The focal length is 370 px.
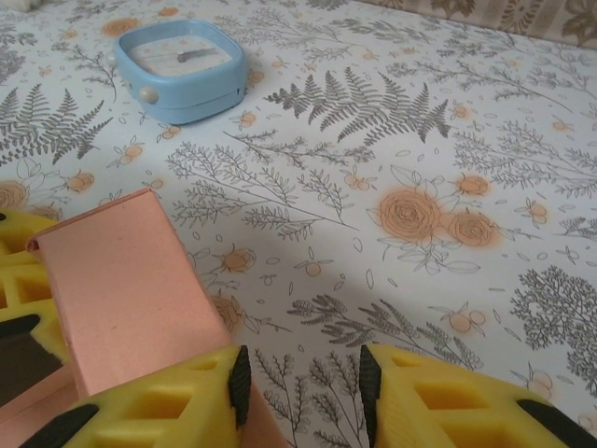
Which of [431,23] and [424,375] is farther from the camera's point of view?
[431,23]

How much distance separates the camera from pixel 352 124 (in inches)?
11.80

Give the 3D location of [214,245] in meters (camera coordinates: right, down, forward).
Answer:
(-0.057, 0.014, 0.237)

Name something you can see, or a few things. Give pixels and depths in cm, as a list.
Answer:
- blue box (182, 71): 28.7 cm

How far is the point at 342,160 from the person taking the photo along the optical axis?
0.910 ft

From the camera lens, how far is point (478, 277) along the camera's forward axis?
0.726ft

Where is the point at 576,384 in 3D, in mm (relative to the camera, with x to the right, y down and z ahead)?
(143, 83, 187)

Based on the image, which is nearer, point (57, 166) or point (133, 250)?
point (133, 250)

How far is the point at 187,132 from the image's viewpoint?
0.297 m

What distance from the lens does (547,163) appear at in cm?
27.3

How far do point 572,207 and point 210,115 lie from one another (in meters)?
0.283

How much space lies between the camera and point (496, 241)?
0.772ft

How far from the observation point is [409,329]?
0.669 ft

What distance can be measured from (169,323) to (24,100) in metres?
0.335

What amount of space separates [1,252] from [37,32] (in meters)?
0.389

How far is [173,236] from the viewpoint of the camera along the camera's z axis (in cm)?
11.9

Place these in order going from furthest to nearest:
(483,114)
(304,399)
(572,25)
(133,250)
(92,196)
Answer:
(572,25) → (483,114) → (92,196) → (304,399) → (133,250)

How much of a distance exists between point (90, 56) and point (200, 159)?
0.196m
